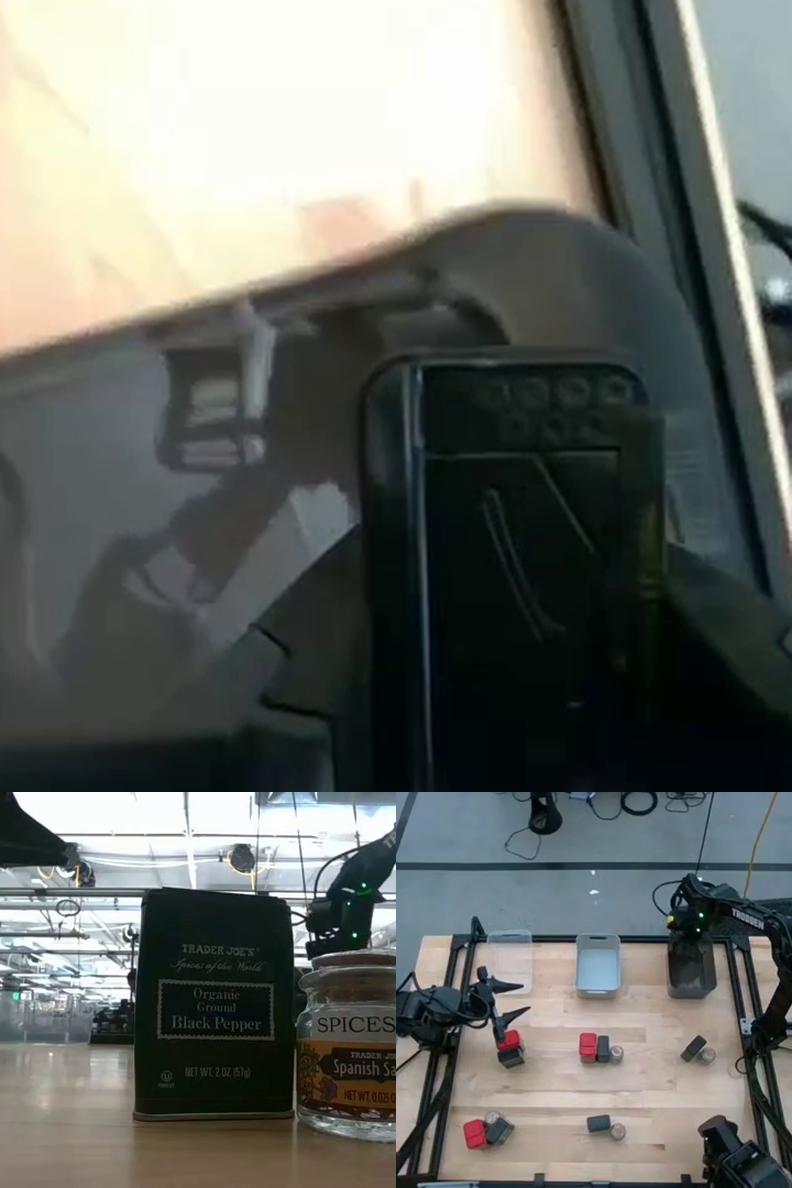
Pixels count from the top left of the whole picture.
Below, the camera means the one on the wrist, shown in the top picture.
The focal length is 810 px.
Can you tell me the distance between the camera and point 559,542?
80 millimetres

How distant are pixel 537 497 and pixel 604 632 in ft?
0.05

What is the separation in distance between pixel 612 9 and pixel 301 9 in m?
0.06

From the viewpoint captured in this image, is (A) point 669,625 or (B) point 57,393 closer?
(A) point 669,625

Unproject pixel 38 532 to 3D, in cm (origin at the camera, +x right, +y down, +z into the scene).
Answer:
(-7.5, 2.9, 16.9)

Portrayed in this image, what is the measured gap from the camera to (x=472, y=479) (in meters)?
0.08

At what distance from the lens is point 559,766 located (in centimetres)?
7.9

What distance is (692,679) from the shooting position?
6.9 centimetres

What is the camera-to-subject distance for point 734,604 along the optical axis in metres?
0.08

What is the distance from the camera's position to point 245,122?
0.17m

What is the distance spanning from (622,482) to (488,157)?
0.11 m

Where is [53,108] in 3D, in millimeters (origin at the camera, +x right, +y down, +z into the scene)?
(-71, -60, 171)

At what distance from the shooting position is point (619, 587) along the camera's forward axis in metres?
0.08

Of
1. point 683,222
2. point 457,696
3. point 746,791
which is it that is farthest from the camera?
point 683,222

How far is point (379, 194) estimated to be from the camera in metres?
0.18

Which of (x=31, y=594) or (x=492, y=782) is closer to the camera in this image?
(x=492, y=782)

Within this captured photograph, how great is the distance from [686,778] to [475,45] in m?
0.15
